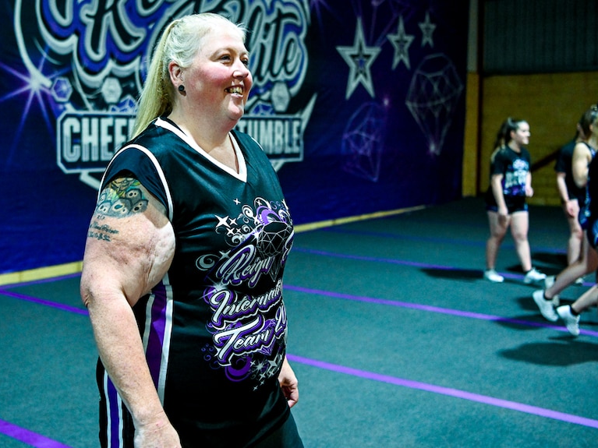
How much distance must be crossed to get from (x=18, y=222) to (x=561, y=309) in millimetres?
5183

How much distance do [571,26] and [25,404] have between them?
13.5 meters

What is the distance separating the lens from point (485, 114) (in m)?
15.4

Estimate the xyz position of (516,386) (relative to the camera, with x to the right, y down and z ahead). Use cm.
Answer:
(131, 98, 421)

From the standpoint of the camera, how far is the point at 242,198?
1765 millimetres

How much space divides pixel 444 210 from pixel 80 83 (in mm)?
7624

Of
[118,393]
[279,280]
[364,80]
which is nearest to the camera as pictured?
[118,393]

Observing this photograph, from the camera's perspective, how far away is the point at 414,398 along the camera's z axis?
13.2ft

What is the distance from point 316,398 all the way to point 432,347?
49.5 inches

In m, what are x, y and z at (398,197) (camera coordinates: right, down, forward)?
(1.83, -0.49, 12.89)

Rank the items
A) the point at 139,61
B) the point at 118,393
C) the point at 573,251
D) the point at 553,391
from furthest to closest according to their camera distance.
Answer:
1. the point at 139,61
2. the point at 573,251
3. the point at 553,391
4. the point at 118,393

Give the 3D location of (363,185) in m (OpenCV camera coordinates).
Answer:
(1.10, -0.65, 11.98)

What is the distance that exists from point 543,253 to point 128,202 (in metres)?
7.81

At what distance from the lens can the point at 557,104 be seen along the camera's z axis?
1439 centimetres

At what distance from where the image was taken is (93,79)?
7544mm

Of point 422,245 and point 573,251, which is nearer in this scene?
point 573,251

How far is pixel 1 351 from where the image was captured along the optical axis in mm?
4865

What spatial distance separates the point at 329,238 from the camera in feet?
32.7

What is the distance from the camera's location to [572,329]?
514cm

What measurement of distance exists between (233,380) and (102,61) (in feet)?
21.3

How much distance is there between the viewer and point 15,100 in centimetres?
691

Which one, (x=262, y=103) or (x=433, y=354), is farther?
(x=262, y=103)

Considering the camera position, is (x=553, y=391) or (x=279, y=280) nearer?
(x=279, y=280)
